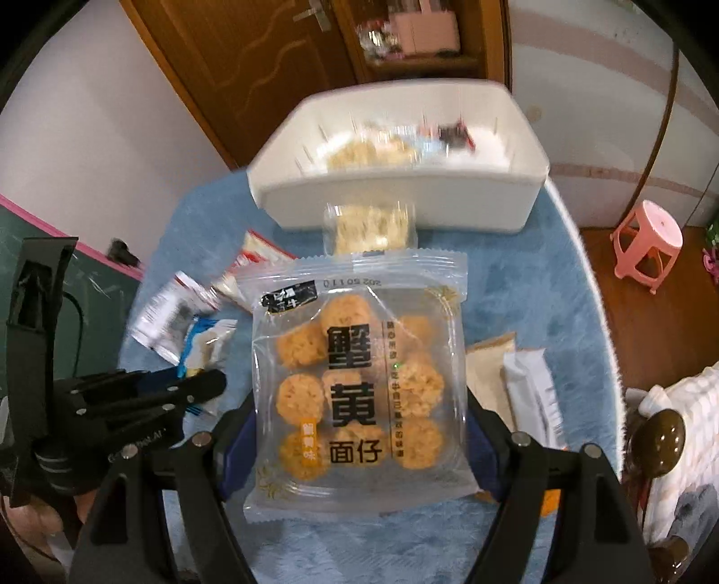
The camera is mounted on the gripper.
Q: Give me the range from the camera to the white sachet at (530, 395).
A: Roughly 15.4 cm.
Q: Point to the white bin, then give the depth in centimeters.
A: (396, 197), 23.8 cm
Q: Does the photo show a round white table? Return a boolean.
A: false
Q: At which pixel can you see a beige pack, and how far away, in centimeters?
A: (487, 373), 17.5 cm
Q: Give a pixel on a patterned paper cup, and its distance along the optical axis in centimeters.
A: I don't see a patterned paper cup.
